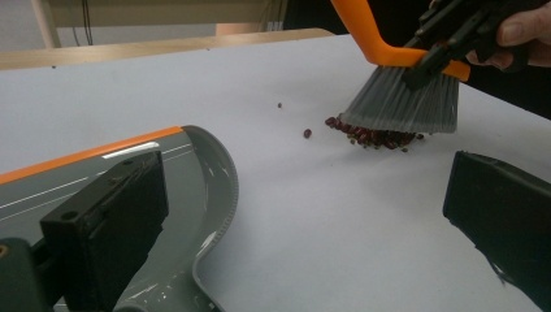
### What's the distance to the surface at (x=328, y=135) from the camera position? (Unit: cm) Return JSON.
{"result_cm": 31.2}

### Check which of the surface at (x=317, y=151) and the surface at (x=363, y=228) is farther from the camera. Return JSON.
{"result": "surface at (x=317, y=151)"}

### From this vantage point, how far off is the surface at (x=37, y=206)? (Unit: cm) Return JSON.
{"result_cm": 18.1}

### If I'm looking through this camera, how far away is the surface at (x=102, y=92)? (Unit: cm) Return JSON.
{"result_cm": 29.7}

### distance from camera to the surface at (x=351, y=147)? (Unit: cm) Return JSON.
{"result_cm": 30.2}

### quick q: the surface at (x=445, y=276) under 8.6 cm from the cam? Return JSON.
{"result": false}

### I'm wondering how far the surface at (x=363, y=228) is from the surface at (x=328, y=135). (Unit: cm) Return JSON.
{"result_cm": 12.1}

